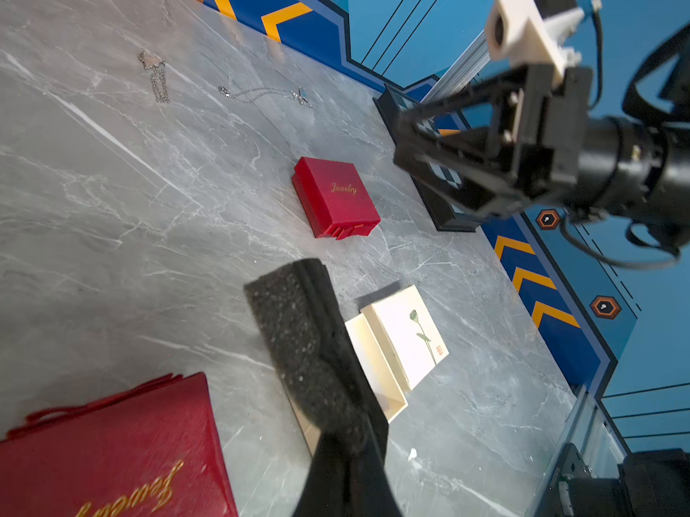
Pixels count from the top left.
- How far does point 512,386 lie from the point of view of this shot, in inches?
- Approximately 17 in.
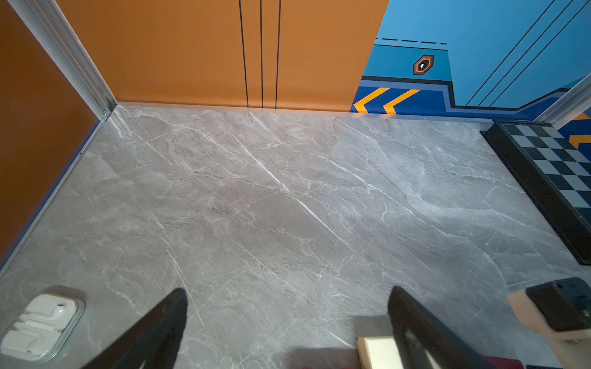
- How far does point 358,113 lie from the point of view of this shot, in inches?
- Approximately 23 in.
